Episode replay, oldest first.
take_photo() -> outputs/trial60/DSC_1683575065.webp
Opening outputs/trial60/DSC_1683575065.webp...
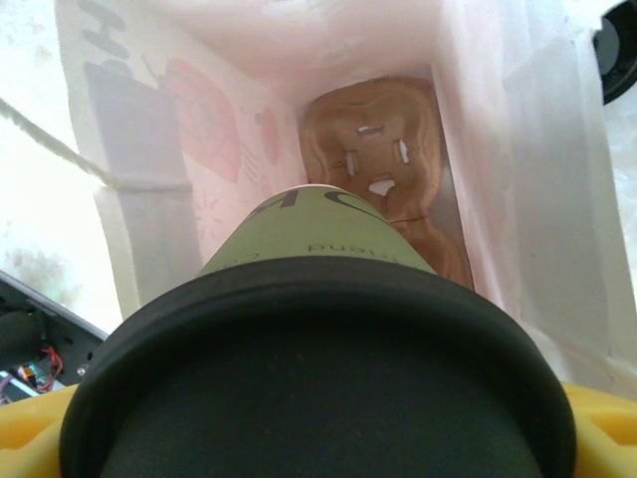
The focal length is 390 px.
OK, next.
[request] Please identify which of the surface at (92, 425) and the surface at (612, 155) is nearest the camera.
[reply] surface at (92, 425)
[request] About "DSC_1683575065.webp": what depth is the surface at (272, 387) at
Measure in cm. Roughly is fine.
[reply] 6
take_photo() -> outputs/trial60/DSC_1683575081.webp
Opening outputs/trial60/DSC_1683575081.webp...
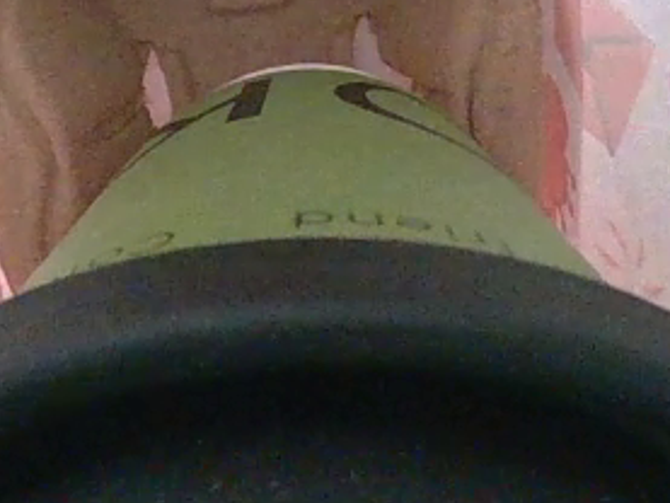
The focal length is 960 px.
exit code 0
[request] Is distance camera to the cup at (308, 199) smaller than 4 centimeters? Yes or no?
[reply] no
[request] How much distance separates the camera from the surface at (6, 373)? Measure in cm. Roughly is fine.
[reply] 6
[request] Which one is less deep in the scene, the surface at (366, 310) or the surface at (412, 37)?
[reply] surface at (366, 310)
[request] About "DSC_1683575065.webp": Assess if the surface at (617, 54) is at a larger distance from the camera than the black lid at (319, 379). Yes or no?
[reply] yes
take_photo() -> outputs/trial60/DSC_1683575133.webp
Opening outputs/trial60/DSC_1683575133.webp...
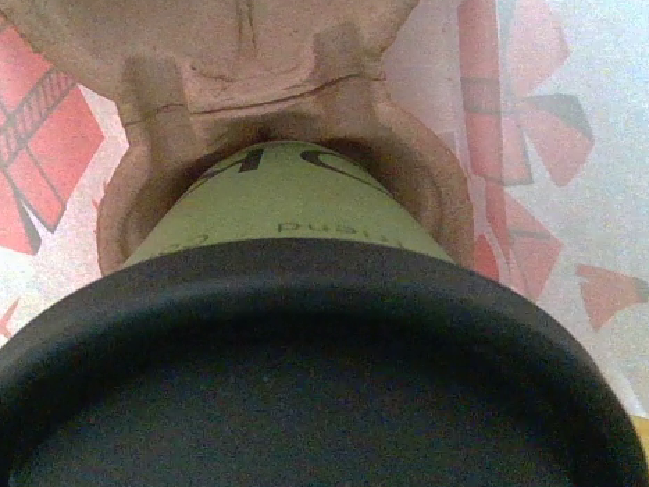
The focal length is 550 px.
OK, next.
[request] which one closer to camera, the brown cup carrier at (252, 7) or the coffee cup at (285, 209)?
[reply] coffee cup
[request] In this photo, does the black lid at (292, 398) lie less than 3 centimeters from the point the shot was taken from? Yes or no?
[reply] no
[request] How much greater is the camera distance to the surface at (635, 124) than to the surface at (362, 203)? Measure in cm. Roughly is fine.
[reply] 8
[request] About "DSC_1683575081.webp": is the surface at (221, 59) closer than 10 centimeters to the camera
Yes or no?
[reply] no
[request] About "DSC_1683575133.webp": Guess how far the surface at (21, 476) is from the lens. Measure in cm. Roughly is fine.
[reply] 6
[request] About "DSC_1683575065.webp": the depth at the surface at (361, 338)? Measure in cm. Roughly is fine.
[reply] 6
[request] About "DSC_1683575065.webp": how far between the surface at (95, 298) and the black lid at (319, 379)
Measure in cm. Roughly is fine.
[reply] 47
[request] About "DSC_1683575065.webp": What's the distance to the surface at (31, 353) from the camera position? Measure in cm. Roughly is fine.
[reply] 44
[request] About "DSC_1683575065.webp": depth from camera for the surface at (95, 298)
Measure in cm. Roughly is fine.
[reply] 45
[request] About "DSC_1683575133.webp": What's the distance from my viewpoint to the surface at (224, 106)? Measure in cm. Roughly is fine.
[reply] 15
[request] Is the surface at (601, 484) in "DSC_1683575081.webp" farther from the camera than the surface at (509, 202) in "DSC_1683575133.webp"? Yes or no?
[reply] no
